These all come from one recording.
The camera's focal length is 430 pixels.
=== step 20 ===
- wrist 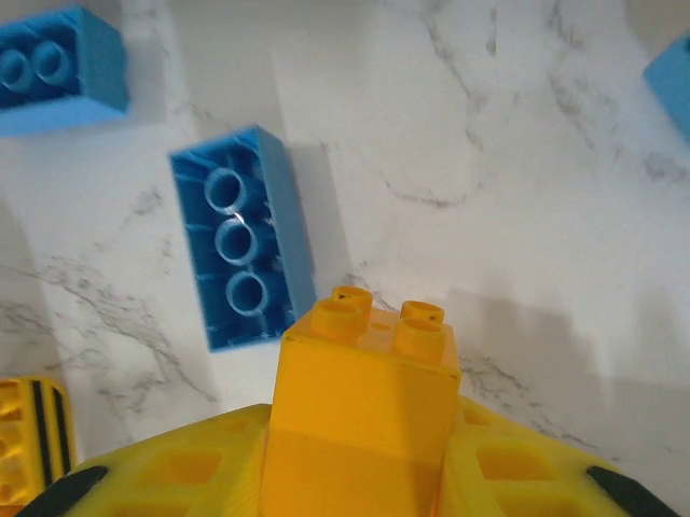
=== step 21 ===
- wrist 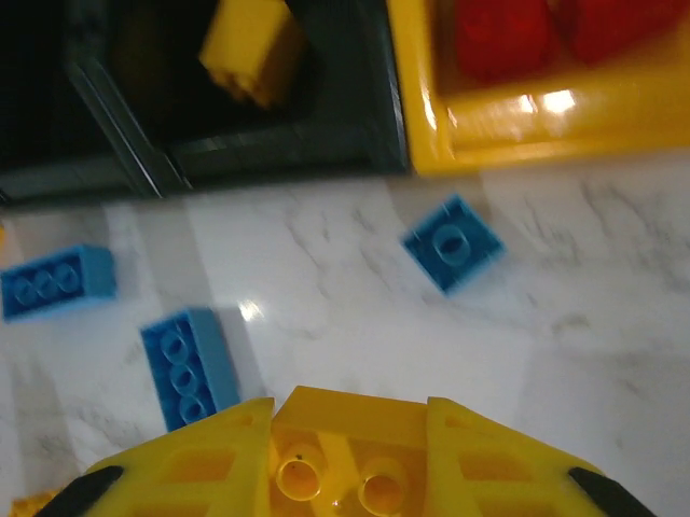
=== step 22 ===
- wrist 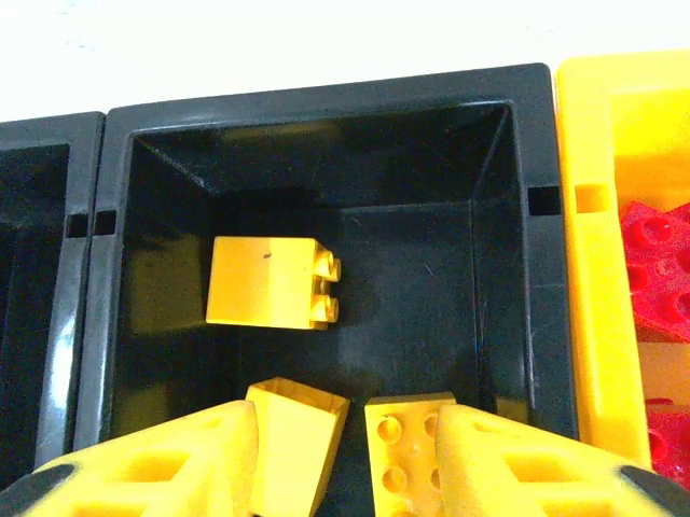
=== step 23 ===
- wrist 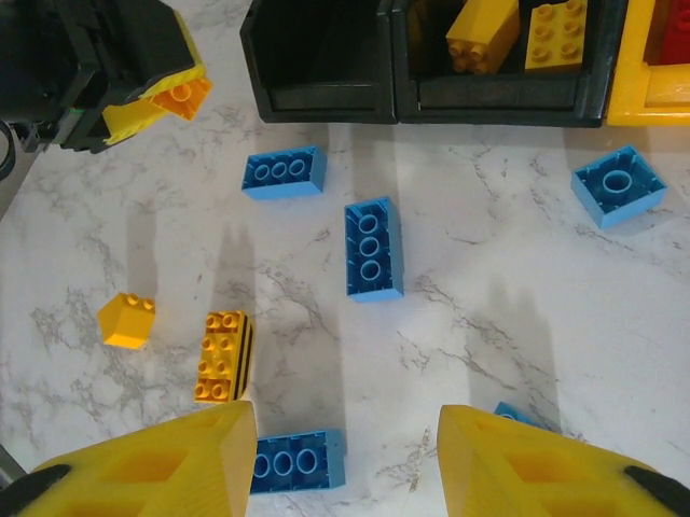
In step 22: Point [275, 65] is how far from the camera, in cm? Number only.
20.4
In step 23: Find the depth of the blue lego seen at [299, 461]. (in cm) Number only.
24.3
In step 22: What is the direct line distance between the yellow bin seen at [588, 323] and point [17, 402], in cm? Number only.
23.6
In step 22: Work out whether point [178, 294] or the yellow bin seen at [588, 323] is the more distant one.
point [178, 294]
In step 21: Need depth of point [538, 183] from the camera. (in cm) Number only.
18.6
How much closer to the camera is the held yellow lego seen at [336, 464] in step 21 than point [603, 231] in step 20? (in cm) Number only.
4.7
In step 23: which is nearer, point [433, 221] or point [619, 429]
point [619, 429]
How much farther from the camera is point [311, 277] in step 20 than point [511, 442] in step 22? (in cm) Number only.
6.8
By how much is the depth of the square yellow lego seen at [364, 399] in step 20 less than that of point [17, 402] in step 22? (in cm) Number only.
12.5
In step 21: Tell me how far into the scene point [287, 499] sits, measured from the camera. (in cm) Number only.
7.4
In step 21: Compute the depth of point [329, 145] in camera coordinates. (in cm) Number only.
17.4
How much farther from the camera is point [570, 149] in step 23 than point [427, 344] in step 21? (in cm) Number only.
6.4
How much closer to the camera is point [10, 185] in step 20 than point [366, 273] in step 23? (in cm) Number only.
9.2
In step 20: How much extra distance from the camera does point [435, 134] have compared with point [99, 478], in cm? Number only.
7.4
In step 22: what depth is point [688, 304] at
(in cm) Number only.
12.0
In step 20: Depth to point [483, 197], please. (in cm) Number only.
13.1
